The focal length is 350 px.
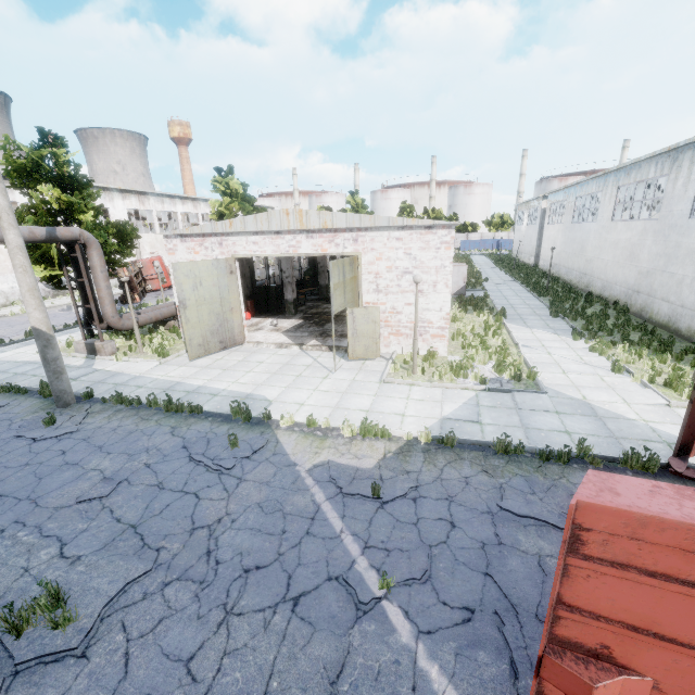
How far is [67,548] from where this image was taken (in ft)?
18.9

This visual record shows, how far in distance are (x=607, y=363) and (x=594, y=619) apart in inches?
506

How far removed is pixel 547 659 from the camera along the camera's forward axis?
2.64m

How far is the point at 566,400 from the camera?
398 inches

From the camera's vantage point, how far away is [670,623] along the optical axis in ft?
7.58

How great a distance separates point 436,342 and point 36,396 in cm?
1412

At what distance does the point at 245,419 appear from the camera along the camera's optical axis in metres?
9.51

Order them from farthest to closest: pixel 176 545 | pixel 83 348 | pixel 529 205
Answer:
pixel 529 205, pixel 83 348, pixel 176 545

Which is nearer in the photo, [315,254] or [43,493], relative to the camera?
[43,493]

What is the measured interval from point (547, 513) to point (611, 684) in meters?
4.05

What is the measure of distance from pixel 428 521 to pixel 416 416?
12.0 ft

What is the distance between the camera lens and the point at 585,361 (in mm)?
12938

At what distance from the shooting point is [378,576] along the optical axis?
5.14 metres

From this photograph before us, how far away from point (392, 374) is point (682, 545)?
1026 cm

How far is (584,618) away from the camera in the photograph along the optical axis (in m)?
2.49

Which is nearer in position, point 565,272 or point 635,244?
point 635,244

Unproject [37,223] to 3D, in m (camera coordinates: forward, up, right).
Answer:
(14.56, 5.21, -12.99)

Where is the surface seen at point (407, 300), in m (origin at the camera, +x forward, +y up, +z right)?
(13.59, 1.85, 2.36)

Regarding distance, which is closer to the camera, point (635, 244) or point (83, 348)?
point (83, 348)

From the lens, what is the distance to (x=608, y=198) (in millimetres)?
22812

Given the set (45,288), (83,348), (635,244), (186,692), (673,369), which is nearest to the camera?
(186,692)

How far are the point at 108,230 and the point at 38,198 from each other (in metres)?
2.58

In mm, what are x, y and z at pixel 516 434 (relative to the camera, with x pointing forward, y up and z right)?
(8500, -2138, 4130)
